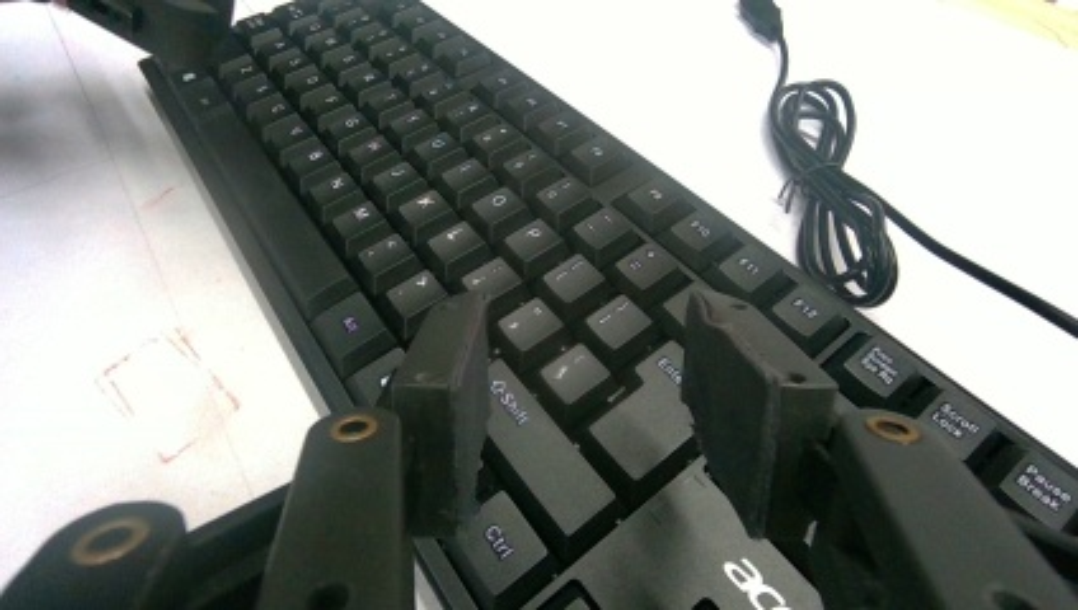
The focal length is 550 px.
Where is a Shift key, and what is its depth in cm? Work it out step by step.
Location: (560, 489)
Endpoints: (506, 482), (565, 435)
Apparent size = sqrt((565 - 506)**2 + (482 - 435)**2) = 75 px
True size ~ 1.7 cm
Depth = focal length * true size / apparent size = 550 * 1.7 / 75 = 12.5 cm
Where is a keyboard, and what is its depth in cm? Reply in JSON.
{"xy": [418, 184], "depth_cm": 18.4}
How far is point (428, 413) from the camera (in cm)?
7.2
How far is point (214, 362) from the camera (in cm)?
16.9
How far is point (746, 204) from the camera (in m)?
0.205
